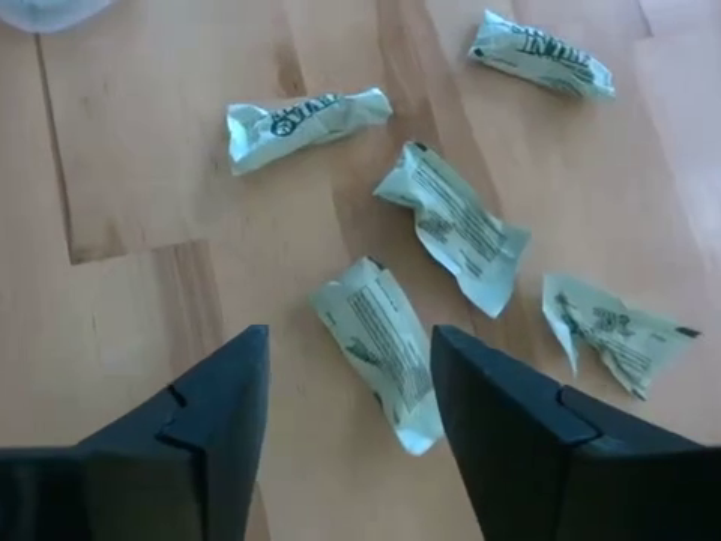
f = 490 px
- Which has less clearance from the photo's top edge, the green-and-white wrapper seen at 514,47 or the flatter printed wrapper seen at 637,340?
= the green-and-white wrapper
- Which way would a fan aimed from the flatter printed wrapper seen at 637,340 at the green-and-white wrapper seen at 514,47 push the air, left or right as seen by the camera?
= left
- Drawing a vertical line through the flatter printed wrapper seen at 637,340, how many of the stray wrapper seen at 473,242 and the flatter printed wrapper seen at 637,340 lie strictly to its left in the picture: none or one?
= one
